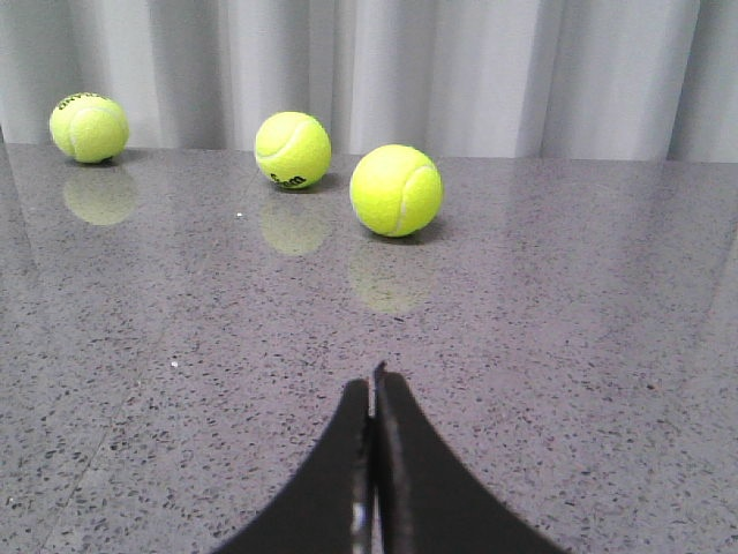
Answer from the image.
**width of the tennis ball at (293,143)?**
6.7 cm.

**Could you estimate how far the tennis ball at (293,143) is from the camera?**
48.7 cm.

